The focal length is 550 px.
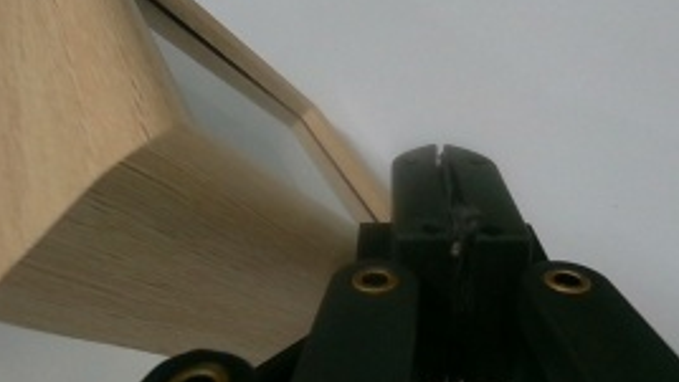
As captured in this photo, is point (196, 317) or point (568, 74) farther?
point (568, 74)

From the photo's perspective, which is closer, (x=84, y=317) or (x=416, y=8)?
(x=84, y=317)

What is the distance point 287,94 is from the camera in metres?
0.217

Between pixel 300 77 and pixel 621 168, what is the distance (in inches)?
5.79

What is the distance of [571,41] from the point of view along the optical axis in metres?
0.234

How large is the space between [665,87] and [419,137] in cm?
9.9

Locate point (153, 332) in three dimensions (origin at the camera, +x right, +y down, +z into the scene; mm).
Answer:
(-23, 17, 70)

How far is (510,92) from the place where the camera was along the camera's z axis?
223 millimetres

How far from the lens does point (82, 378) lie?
0.609 feet

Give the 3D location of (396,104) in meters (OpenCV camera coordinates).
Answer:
(0.025, -0.037, 0.234)

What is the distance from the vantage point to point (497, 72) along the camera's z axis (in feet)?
0.764

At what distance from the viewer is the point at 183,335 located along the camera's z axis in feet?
0.242

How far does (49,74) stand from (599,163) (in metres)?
0.177

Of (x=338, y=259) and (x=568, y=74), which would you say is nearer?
(x=338, y=259)

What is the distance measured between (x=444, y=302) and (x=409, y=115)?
15.6 centimetres

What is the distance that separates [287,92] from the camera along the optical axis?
0.218 m

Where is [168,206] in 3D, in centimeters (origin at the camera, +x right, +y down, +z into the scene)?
(-1.8, 0.2, 5.9)

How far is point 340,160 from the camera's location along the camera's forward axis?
0.211 meters

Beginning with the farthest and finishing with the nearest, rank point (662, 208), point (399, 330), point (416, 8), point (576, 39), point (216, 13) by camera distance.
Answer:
point (216, 13), point (416, 8), point (576, 39), point (662, 208), point (399, 330)

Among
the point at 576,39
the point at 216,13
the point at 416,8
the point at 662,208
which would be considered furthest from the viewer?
the point at 216,13

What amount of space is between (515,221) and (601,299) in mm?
18

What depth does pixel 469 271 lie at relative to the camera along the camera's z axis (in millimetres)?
78

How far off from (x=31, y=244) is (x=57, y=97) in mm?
17
